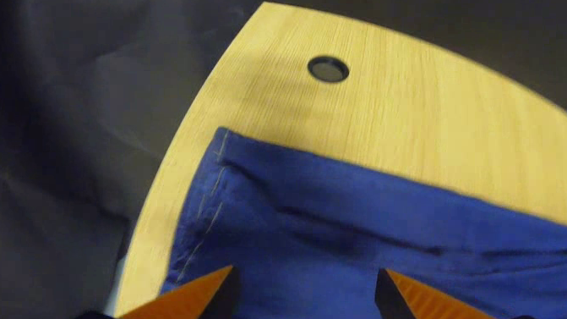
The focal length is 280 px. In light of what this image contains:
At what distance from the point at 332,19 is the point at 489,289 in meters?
0.55

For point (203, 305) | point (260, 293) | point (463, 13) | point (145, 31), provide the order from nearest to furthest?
point (203, 305)
point (260, 293)
point (463, 13)
point (145, 31)

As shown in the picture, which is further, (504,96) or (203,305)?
(504,96)

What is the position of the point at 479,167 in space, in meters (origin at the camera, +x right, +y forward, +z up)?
(0.295, 0.331, -0.012)

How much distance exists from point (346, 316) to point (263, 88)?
33.6cm

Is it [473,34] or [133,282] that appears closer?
[133,282]

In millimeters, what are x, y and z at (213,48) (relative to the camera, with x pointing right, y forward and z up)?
(-168, 567, 290)

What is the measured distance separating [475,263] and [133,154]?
860mm

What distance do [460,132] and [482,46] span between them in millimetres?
232

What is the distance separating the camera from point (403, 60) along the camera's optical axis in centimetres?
41.5

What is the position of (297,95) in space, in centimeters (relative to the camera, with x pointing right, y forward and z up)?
(1.8, 36.0, 10.0)

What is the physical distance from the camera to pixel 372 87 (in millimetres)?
380

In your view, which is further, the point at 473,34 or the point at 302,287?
the point at 473,34

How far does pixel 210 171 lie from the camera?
288mm

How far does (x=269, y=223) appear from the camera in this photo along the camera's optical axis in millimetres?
268

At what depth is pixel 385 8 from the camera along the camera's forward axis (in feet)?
1.26

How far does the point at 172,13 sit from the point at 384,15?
419mm

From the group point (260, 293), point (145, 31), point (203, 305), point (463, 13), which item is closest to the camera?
point (203, 305)

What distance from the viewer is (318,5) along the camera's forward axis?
41.6 centimetres

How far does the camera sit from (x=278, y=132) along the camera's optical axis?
330 mm

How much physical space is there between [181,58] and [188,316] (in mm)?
625

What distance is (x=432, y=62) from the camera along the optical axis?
42.3cm

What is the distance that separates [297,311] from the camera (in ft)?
0.77
